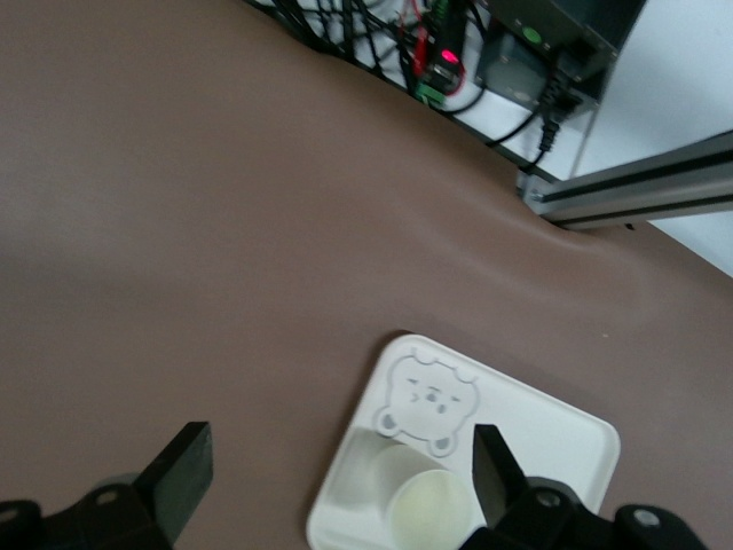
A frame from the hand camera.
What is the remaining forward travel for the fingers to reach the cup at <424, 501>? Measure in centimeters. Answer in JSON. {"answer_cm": 17.1}
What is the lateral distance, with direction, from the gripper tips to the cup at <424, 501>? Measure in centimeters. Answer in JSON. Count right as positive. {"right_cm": 5.2}
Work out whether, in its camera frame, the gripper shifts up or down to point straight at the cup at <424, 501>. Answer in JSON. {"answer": "down"}
